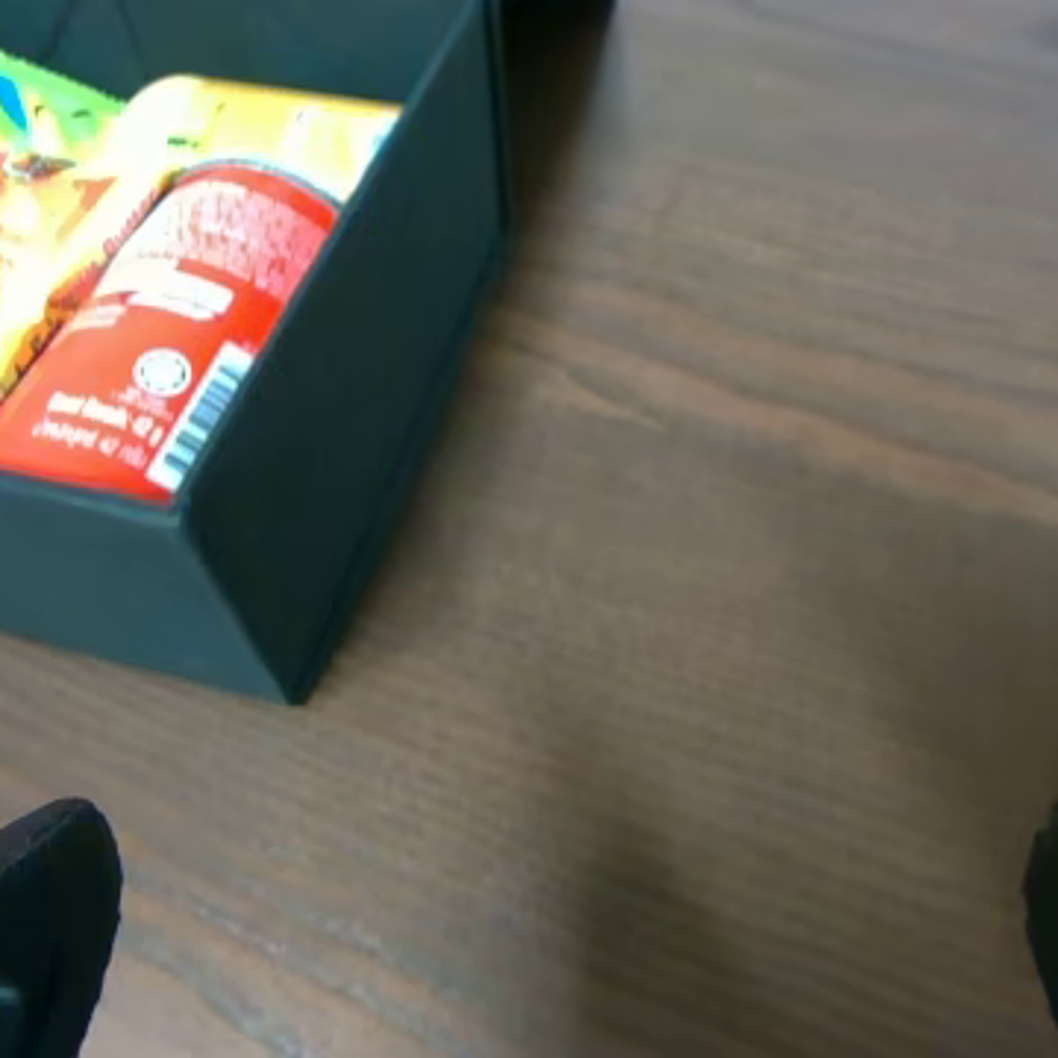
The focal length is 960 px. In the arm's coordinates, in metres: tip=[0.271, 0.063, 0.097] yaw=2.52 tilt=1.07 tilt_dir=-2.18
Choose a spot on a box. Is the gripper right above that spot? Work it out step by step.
Box: pixel (198, 589)
Spot straight below the gripper: (575, 1044)
Gap right in the picture ≈ -0.070 m
Gap up in the picture ≈ 0.069 m
Picture right, in the arm's axes = (cos(yaw), sin(yaw)) = (cos(2.52), sin(2.52)) = (-0.813, 0.582)
Picture up, in the arm's axes = (-sin(yaw), cos(yaw)) = (-0.582, -0.813)
Move = gap right × picture right + gap up × picture up = -0.070 × (-0.813, 0.582) + 0.069 × (-0.582, -0.813) = (0.017, -0.097) m
New position = tip + move = (0.271, 0.063) + (0.017, -0.097) = (0.288, -0.034) m
Length of the move = √(0.017² + (-0.097)²) = 0.098 m
Lined up (within 0.02 m)? 0.098 ≥ 0.02, so no
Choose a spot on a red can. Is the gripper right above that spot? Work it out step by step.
Red can: pixel (113, 409)
Spot straight below the gripper: (575, 1044)
Gap right in the picture ≈ -0.088 m
Gap up in the picture ≈ 0.099 m
Picture right, in the arm's axes = (cos(yaw), sin(yaw)) = (cos(2.52), sin(2.52)) = (-0.813, 0.582)
Picture up, in the arm's axes = (-sin(yaw), cos(yaw)) = (-0.582, -0.813)
Move = gap right × picture right + gap up × picture up = -0.088 × (-0.813, 0.582) + 0.099 × (-0.582, -0.813) = (0.014, -0.132) m
New position = tip + move = (0.271, 0.063) + (0.014, -0.132) = (0.285, -0.069) m
Length of the move = √(0.014² + (-0.132)²) = 0.133 m
Lined up (within 0.02 m)? 0.133 ≥ 0.02, so no
